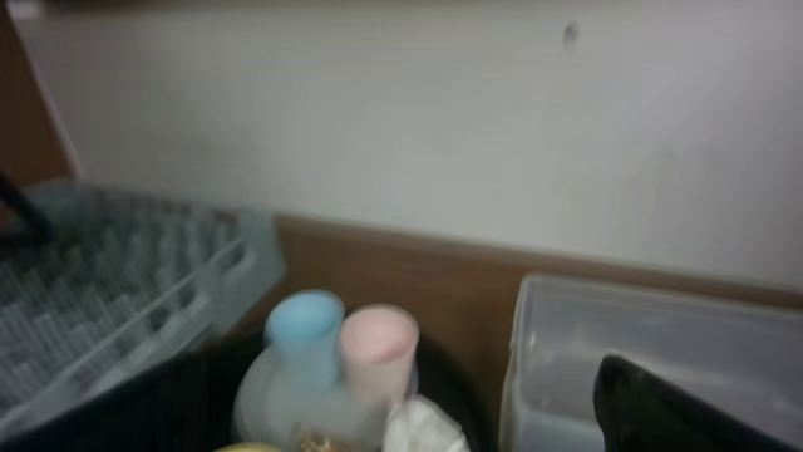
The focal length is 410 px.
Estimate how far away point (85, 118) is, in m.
0.898
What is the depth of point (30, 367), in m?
0.485
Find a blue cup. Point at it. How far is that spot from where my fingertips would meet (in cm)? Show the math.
Where the fingertips would meet: pixel (397, 374), depth ≈ 9.5 cm
Blue cup: pixel (305, 319), depth ≈ 45.8 cm
Ahead = object depth − fingertip depth = 45.8 − 9.5 = 36.3 cm
Right of the fingertips ≈ -10.4 cm
Down from the fingertips ≈ 7.2 cm
Straight-line distance = √(ahead² + right² + down²) = √(36.3² + (-10.4)² + 7.2²) = 38.4 cm
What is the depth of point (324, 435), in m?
0.413
